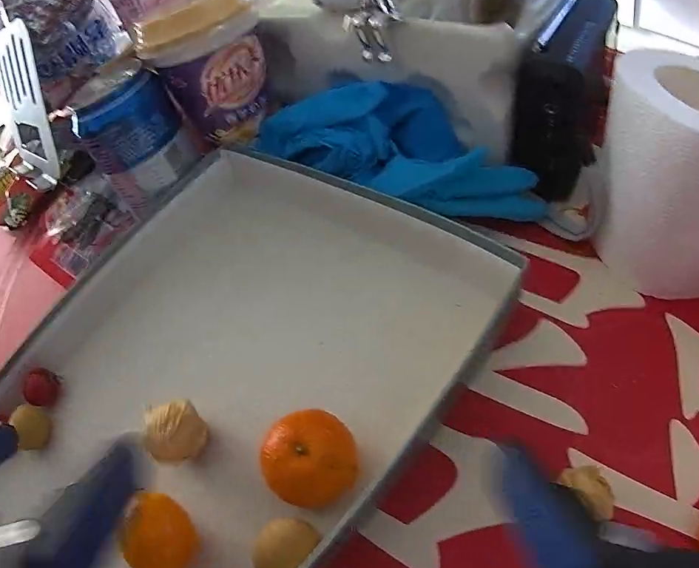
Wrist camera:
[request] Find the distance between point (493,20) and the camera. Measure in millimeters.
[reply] Somewhere near 189 mm.
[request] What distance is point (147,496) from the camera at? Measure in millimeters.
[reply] I'd say 154 mm.
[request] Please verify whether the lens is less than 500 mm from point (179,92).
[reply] yep
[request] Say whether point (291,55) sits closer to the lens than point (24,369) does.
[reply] nope
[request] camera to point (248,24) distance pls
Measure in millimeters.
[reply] 229 mm.
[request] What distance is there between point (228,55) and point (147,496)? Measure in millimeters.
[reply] I get 231 mm.
